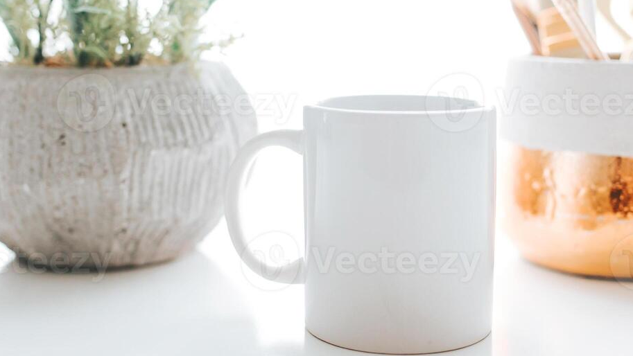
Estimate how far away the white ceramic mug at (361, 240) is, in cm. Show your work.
Edge pixels: (226, 223), (495, 223)
True size parallel to the image plane ≈ 15.3 cm
Size in pixels = 495 - 226 = 269 px
Focal length ≈ 800 px
Depth = focal length × true size / size in pixels = 800 × 15.3 / 269 = 45.5 cm
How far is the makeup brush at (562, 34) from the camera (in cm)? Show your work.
Edge pixels: (551, 6), (579, 58)
True size parallel to the image plane ≈ 4.7 cm
Size in pixels = √((579 - 551)² + (58 - 6)²) = 59 px
Depth = focal length × true size / size in pixels = 800 × 4.7 / 59 = 63.7 cm
